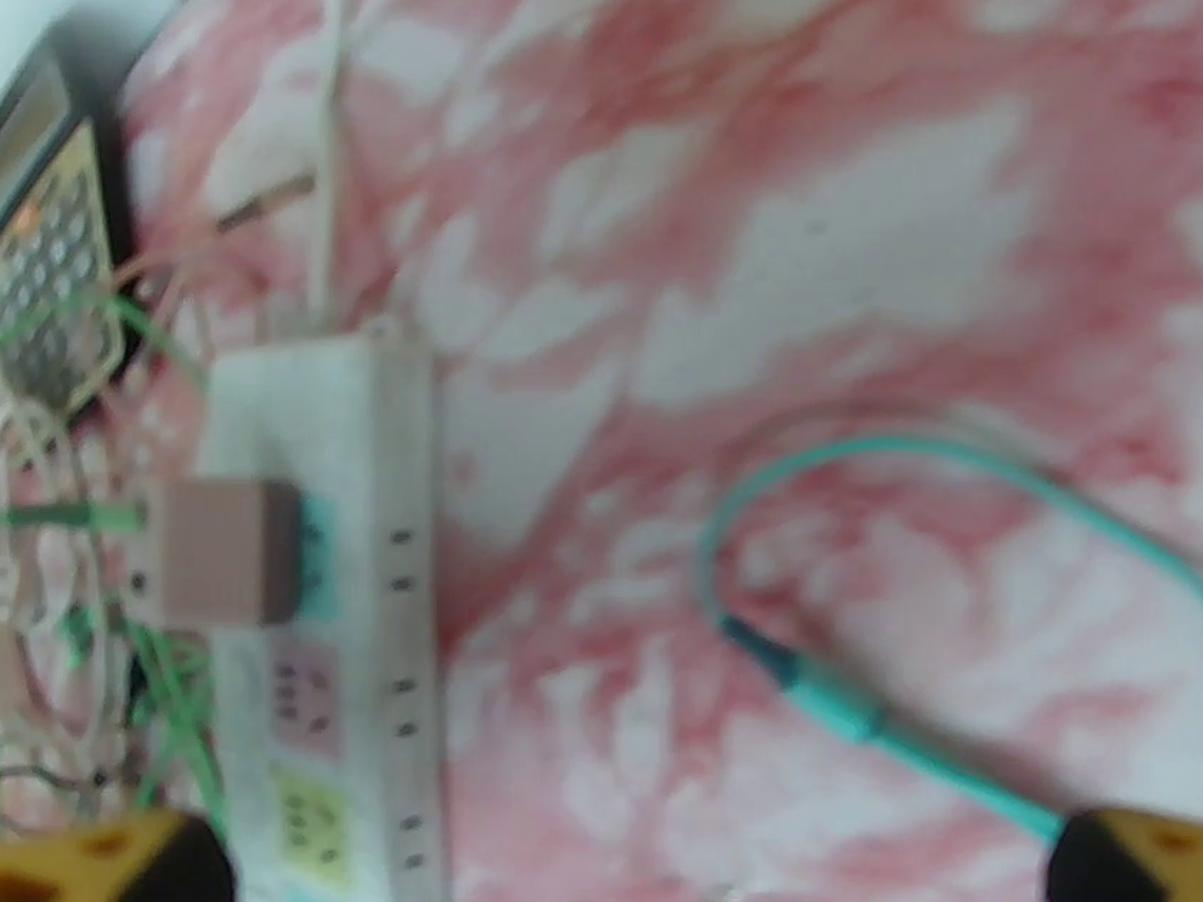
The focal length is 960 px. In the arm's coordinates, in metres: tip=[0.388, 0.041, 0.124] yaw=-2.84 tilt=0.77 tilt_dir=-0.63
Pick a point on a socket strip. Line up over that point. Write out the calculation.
Socket strip: at (325, 700)
Spot straight below the gripper: (939, 703)
Offset right in the picture ≈ -0.160 m
Offset up in the picture ≈ -0.009 m
Picture right, in the arm's axes = (cos(yaw), sin(yaw)) = (cos(-2.84), sin(-2.84)) = (-0.955, -0.297)
Picture up, in the arm's axes = (-sin(yaw), cos(yaw)) = (0.297, -0.955)
Move = offset right * picture right + offset up * picture up = -0.160 * (-0.955, -0.297) + (-0.009) * (0.297, -0.955) = (0.150, 0.056) m
Goal = tip + move = (0.388, 0.041) + (0.150, 0.056) = (0.538, 0.097) m
Length of the move = sqrt(0.150^2 + 0.056^2) = 0.160 m
Lined up before moving (within 0.02 m)? 0.160 >= 0.02, so no
